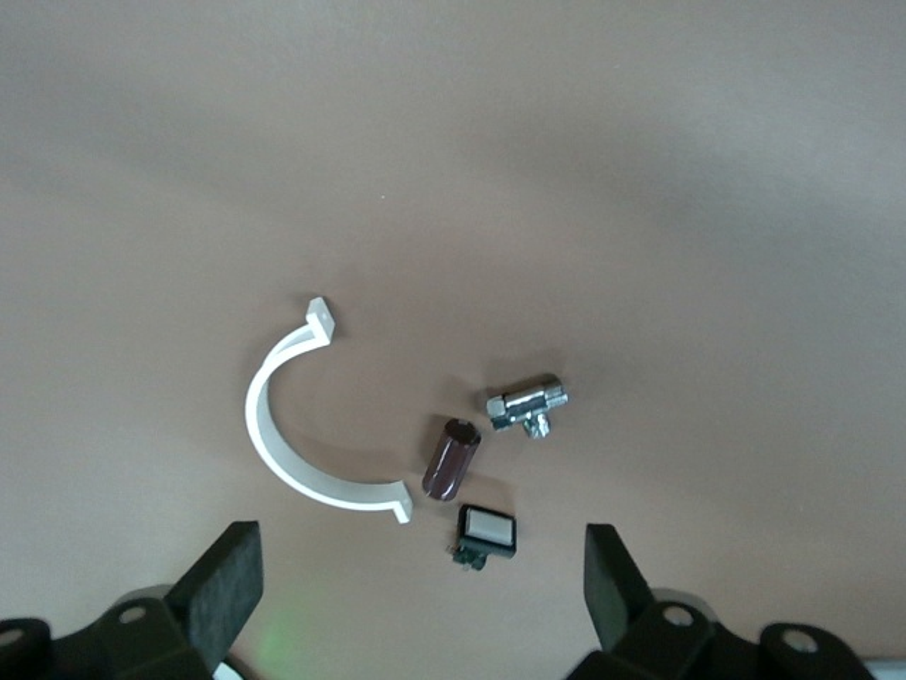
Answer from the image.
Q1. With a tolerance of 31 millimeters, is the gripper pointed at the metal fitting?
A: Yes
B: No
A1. B: No

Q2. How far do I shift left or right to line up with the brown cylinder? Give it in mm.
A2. 5 millimeters to the right

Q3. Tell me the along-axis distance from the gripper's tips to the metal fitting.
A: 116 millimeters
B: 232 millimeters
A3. B: 232 millimeters

